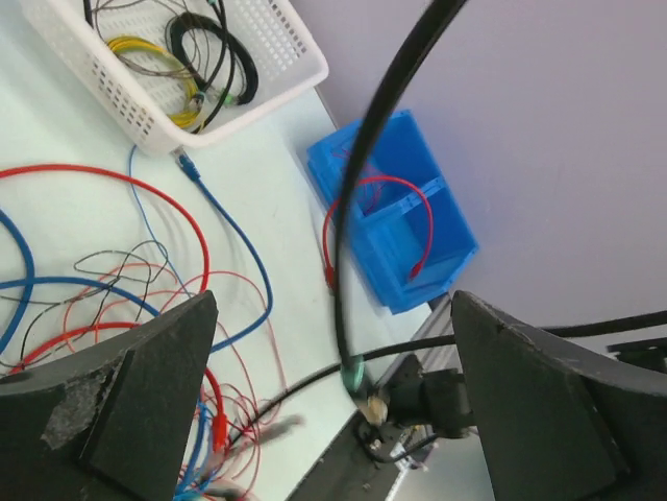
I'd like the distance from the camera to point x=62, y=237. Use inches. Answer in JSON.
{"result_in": 15.0}
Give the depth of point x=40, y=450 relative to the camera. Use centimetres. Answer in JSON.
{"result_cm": 6.2}
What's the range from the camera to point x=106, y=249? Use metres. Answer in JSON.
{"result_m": 0.406}
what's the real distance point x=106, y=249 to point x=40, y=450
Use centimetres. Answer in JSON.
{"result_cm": 39.3}
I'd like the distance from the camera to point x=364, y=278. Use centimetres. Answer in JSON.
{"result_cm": 69.0}
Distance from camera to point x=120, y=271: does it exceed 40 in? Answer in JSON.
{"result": false}
